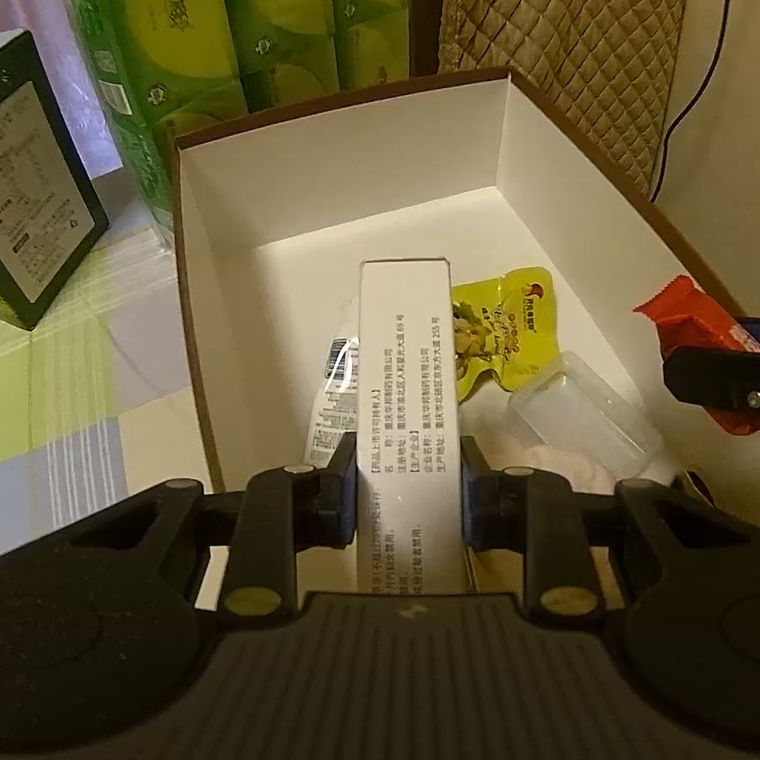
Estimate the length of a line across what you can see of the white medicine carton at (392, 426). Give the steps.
Physical size ≈ 2.5 cm
Edge pixels: (356, 429), (458, 423)
Size in the image = sqrt((458 - 356)^2 + (429 - 423)^2) = 102 px
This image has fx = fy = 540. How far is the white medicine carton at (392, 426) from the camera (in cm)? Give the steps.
Depth = focal length * physical size / size in the image = 540 * 2.5 / 102 = 13.2 cm
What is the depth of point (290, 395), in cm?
33.3
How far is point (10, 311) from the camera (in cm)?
33.9
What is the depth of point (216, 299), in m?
0.340
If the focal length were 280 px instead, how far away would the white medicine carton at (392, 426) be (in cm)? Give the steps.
Depth = focal length * physical size / size in the image = 280 * 2.5 / 102 = 6.9 cm
